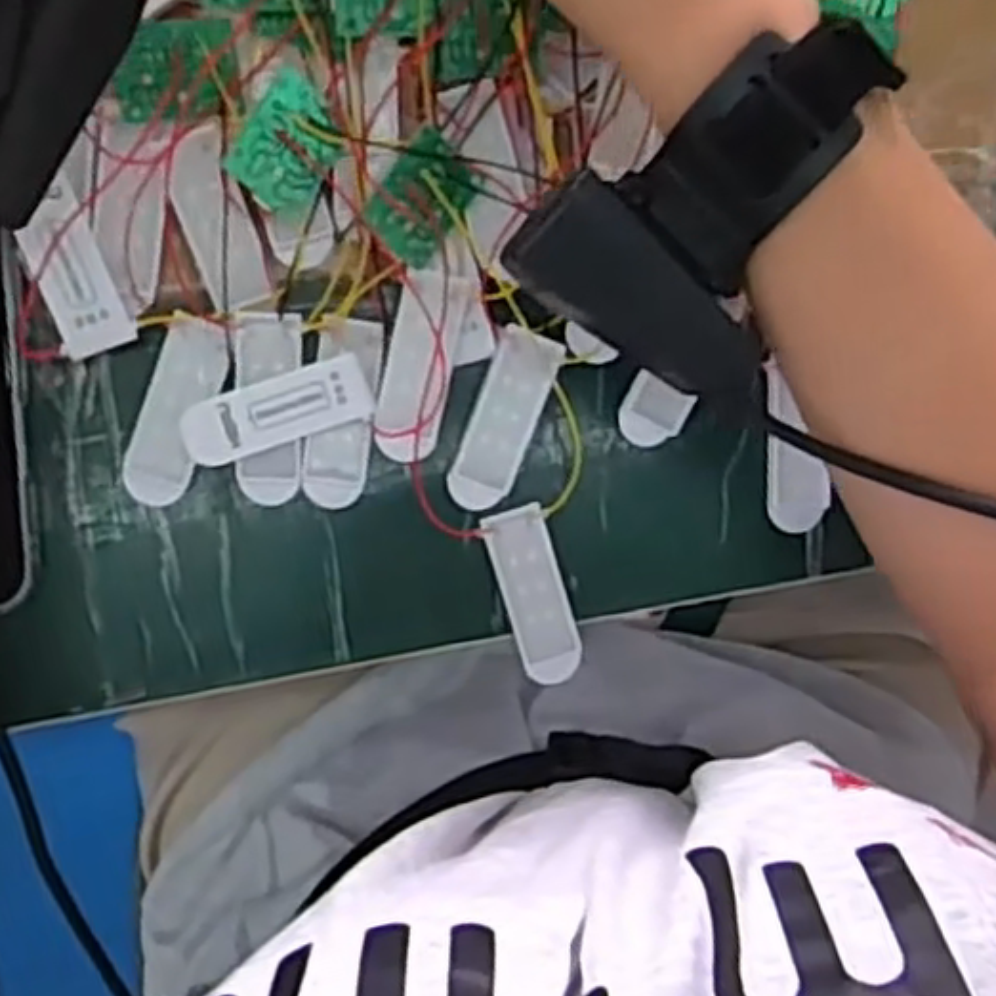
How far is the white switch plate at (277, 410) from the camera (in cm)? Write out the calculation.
Endpoints: (182, 440), (368, 381)
Actual size ≈ 6.0 cm
Apparent size = sqrt((368 - 182)^2 + (440 - 381)^2) = 195 px
Focal length ≈ 1210 px
Depth = focal length * actual size / apparent size = 1210 * 6.0 / 195 = 37.2 cm
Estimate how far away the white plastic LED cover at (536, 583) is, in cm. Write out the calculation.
Endpoints: (507, 510), (561, 683)
Actual size ≈ 5.9 cm
Apparent size = sqrt((561 - 507)^2 + (683 - 510)^2) = 181 px
Depth = focal length * actual size / apparent size = 1210 * 5.9 / 181 = 39.4 cm
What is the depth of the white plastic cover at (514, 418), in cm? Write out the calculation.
Endpoints: (538, 334), (464, 510)
Actual size ≈ 6.0 cm
Apparent size = sqrt((538 - 464)^2 + (510 - 334)^2) = 191 px
Depth = focal length * actual size / apparent size = 1210 * 6.0 / 191 = 38.0 cm
